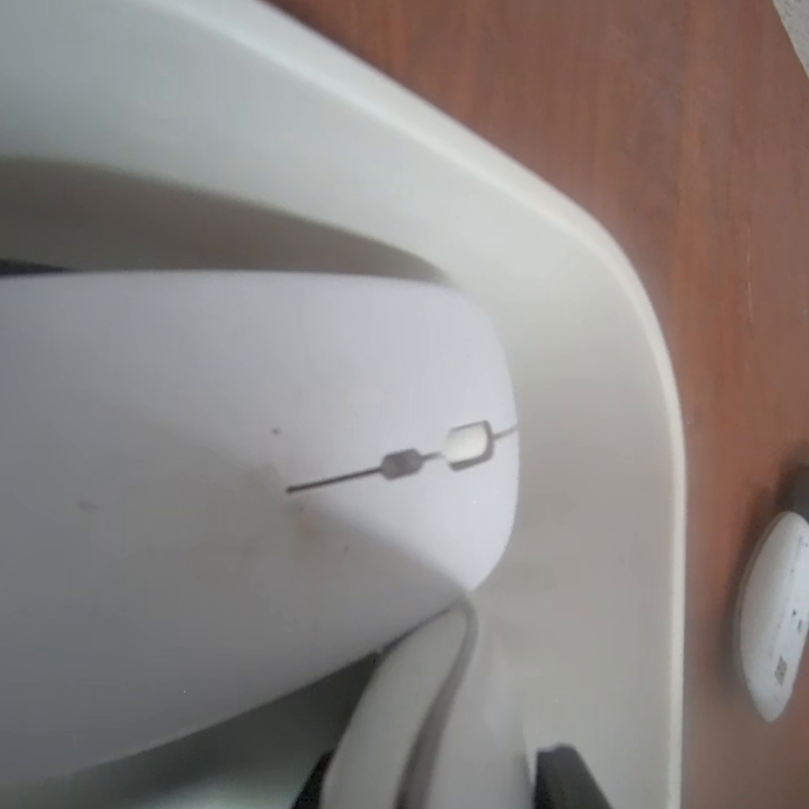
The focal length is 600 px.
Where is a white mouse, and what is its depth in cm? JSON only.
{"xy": [97, 502], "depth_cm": 6.9}
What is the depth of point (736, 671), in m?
0.332
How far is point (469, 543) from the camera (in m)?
0.109
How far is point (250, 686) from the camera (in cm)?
8.1
